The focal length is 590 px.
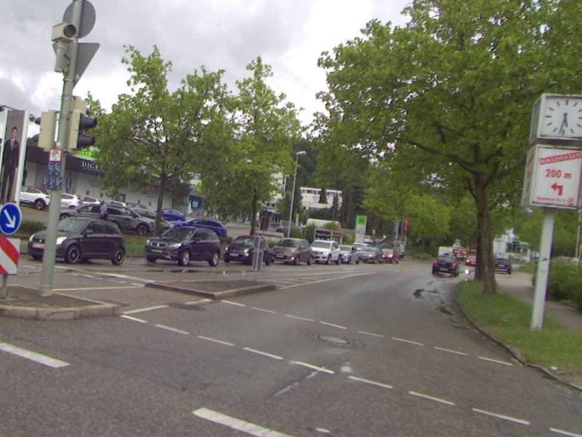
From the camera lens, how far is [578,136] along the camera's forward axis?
47.3 ft

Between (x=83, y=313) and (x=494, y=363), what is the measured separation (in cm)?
690

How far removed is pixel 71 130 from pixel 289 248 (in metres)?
28.0

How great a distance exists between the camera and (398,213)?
7611cm

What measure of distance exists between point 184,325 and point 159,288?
4243mm

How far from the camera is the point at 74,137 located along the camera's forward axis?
8331mm

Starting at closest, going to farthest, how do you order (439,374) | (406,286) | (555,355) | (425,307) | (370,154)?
(439,374)
(555,355)
(425,307)
(370,154)
(406,286)

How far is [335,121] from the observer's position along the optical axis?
2254 cm

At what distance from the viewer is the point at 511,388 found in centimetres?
869

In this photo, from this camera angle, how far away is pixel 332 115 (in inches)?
922

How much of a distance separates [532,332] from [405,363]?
5820 millimetres

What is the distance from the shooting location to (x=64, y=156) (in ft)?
27.8

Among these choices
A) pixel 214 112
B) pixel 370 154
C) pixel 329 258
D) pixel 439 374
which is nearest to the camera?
pixel 439 374

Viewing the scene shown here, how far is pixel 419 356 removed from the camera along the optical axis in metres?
9.87

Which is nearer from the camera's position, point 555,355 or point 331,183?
point 555,355

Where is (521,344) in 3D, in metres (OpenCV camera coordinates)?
(4.40, 2.37, 12.50)

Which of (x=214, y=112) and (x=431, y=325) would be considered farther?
(x=214, y=112)

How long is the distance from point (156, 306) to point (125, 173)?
22.1 meters

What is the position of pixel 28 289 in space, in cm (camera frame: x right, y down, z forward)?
(-427, 111, 902)

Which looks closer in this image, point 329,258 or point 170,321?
point 170,321

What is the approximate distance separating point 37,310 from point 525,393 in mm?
6528

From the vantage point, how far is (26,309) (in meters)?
7.22

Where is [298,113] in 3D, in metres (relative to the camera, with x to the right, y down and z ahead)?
(0.34, -6.27, 37.31)
